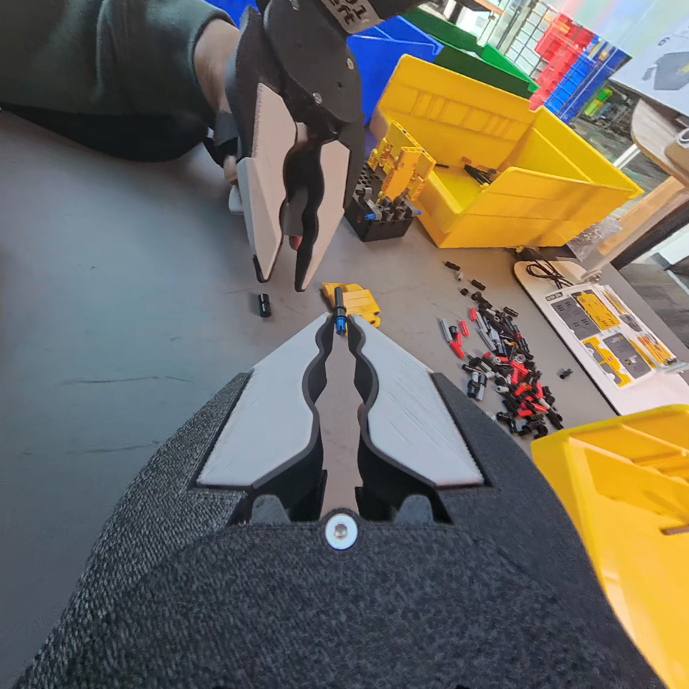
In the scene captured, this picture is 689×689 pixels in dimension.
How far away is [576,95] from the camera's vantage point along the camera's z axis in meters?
3.56

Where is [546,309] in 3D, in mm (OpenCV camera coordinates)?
(236, -40, 337)

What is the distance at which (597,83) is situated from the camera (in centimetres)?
339.6

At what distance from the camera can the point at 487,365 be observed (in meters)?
0.25

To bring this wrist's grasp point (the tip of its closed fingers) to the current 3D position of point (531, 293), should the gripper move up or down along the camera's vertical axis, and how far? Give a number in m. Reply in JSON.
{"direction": "up", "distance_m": 0.046}

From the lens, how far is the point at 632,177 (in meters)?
3.74

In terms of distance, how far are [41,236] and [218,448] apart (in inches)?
8.70

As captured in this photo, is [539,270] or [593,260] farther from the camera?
[593,260]

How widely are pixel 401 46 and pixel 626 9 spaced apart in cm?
488.1

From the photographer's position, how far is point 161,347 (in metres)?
0.17

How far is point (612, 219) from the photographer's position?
0.45 meters

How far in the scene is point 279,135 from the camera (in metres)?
0.16

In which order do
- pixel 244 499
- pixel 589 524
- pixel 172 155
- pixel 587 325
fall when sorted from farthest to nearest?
pixel 587 325
pixel 172 155
pixel 589 524
pixel 244 499

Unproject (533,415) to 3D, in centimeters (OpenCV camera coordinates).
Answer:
(15.8, 5.9, 24.2)

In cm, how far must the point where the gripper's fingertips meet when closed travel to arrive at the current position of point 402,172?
18.5

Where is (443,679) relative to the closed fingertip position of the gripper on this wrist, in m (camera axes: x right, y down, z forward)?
(0.013, 0.057, -0.115)

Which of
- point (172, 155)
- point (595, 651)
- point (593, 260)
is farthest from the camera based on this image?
point (593, 260)

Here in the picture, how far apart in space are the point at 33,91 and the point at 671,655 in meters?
0.57

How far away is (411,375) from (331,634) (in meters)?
0.07

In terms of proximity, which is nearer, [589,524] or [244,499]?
[244,499]

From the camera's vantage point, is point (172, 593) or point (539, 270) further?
point (539, 270)

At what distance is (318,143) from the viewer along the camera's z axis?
0.20 meters

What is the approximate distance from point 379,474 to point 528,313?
330 millimetres

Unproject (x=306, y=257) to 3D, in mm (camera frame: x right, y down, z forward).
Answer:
(-24, -56, 186)

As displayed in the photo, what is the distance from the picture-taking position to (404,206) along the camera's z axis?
295 millimetres

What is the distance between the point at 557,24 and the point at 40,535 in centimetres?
590.5

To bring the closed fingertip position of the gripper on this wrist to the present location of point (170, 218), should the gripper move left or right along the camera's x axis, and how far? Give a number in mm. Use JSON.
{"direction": "left", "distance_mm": 137}
